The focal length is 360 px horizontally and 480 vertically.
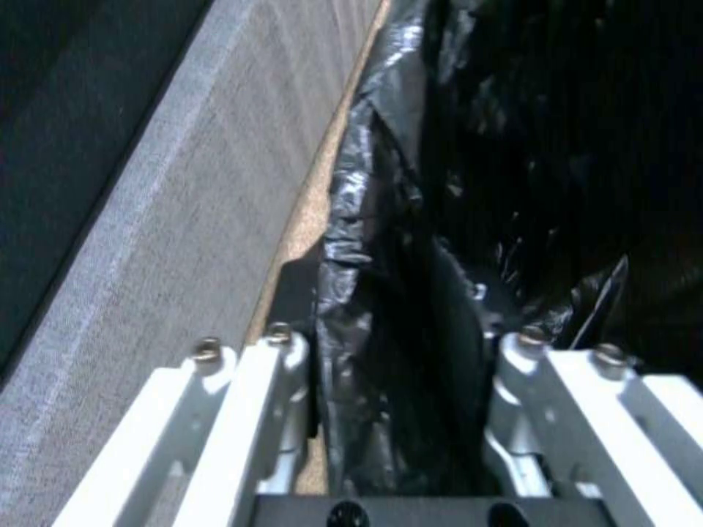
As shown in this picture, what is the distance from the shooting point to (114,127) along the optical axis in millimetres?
247

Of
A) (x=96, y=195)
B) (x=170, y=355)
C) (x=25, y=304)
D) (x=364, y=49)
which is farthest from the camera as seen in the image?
(x=364, y=49)

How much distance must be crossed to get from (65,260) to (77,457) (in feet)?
0.32

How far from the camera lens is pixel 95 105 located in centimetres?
23.3

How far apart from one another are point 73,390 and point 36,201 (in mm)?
90

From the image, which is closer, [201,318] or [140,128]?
[140,128]

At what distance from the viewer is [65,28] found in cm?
21.1

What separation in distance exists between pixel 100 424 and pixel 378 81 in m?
0.25

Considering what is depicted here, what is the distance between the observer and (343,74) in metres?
0.49

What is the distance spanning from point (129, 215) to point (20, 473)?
129 millimetres

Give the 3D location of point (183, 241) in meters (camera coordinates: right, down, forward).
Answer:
(-0.133, -0.012, 0.285)

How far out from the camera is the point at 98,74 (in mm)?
232

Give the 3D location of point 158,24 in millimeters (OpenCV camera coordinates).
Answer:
(-143, -133, 265)

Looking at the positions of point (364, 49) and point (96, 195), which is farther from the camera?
point (364, 49)

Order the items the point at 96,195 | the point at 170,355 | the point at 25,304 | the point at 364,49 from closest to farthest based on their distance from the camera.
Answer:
1. the point at 25,304
2. the point at 96,195
3. the point at 170,355
4. the point at 364,49

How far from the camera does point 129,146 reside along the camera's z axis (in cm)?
25.9

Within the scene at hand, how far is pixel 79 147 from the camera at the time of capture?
228mm

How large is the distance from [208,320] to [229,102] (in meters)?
0.15

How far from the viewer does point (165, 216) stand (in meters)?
0.27

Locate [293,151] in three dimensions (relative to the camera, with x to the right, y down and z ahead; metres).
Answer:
(-0.065, -0.096, 0.413)

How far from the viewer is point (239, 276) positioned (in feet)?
1.18

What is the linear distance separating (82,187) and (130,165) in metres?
0.03

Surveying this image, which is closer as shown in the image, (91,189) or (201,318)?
(91,189)
